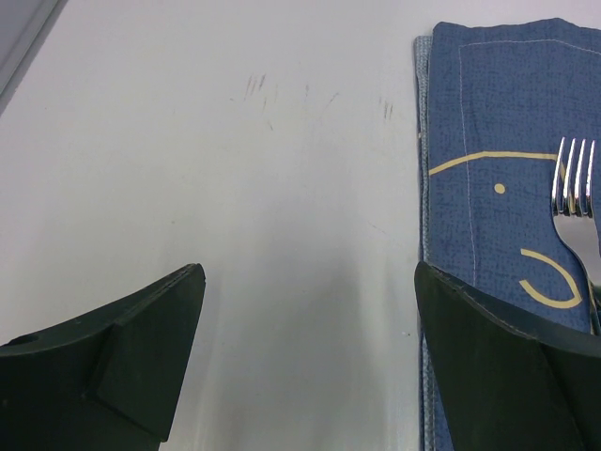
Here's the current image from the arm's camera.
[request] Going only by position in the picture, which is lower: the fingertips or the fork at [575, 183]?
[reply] the fingertips
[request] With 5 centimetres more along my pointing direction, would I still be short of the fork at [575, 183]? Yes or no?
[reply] yes
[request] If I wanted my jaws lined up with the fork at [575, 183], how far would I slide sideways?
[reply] right by 16.2 centimetres
